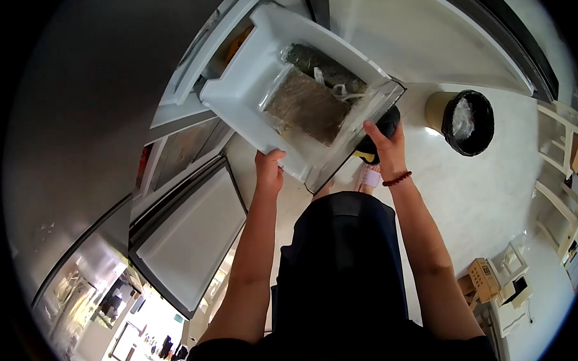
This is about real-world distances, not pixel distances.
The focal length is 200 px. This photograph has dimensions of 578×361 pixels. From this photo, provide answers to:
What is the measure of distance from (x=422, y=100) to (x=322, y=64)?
661 mm

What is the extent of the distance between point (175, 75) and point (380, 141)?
0.466m

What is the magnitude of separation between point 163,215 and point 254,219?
418 mm

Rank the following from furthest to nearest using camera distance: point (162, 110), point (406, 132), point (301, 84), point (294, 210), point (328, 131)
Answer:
point (294, 210) → point (406, 132) → point (328, 131) → point (301, 84) → point (162, 110)

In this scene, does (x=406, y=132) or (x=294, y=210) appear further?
(x=294, y=210)

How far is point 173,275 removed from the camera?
0.562 metres

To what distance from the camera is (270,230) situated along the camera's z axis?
0.407 meters

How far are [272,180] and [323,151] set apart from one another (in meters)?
0.200

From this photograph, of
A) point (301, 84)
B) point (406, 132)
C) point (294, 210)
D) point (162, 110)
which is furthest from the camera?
point (294, 210)

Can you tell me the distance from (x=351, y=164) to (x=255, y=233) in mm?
729

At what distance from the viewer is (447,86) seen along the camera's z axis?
26.40 inches

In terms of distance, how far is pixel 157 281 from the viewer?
47.0 cm

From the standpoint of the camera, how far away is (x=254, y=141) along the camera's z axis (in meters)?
0.447

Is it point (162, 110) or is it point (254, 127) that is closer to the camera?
point (162, 110)

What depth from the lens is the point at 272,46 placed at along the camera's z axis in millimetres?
487

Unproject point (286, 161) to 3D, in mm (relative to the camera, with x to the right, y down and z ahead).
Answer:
(-6, -44, 450)

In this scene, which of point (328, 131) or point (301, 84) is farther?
point (328, 131)

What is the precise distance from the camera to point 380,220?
2.025 ft

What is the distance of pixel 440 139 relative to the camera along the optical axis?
2.723 ft

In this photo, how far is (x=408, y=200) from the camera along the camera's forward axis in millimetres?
294

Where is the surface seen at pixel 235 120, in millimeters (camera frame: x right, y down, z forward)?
(-137, -151, 468)

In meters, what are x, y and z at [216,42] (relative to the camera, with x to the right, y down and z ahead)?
(-0.142, -0.258, 0.286)

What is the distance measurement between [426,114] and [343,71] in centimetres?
65.0
